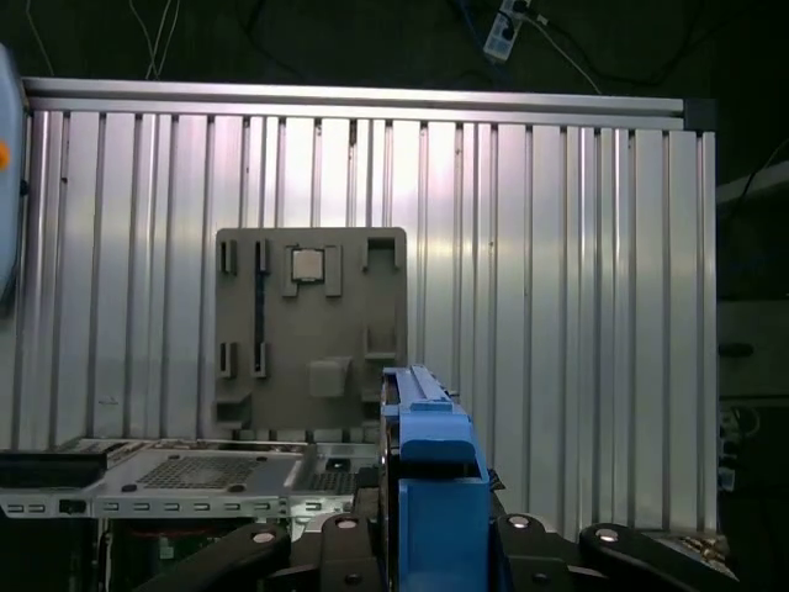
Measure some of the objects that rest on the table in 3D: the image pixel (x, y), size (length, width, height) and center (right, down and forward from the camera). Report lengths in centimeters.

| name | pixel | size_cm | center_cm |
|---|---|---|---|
| gray plastic tray | [308, 322] | [21.5, 20.0, 14.5] | [-8.9, 3.1, 46.4] |

